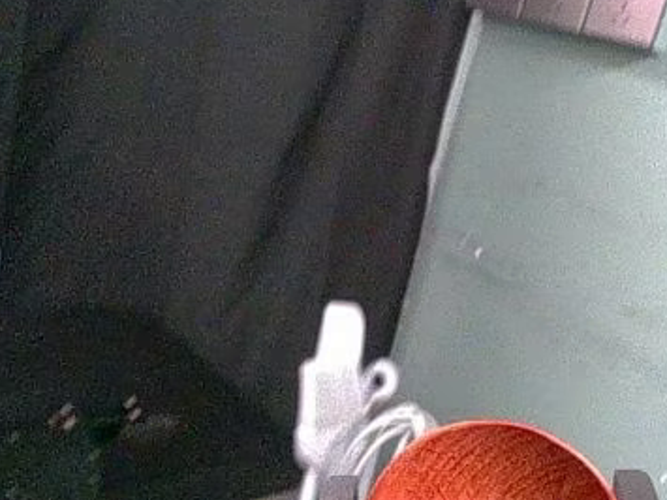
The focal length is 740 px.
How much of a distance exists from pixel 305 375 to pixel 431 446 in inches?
7.23

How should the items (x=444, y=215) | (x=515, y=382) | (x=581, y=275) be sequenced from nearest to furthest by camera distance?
(x=581, y=275)
(x=515, y=382)
(x=444, y=215)

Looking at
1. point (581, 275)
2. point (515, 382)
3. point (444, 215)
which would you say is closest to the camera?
point (581, 275)

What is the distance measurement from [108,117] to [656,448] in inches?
27.30

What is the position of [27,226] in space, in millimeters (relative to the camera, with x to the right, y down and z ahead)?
(-318, -25, 824)

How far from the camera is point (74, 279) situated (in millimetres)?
878

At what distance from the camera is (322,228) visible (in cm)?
97.6

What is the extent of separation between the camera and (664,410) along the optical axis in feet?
2.54

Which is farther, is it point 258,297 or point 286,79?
point 258,297

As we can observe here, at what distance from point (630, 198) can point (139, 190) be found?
55.4 centimetres

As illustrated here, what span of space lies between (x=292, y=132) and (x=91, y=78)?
23.2 centimetres

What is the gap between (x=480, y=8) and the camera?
0.90 m

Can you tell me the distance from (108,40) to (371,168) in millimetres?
343

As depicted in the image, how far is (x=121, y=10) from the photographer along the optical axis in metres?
0.78

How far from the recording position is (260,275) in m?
0.98

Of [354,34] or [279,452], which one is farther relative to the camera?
[354,34]

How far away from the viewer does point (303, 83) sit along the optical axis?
88.9 centimetres

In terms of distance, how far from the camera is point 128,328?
882mm

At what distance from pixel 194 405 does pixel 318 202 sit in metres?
0.31

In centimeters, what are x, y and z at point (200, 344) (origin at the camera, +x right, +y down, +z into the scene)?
(-16.9, 12.2, 98.7)

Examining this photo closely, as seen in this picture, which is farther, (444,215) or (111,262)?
(444,215)

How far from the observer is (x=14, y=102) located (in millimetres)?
753

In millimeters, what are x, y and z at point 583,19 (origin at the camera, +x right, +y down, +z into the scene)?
(279, -259, 795)
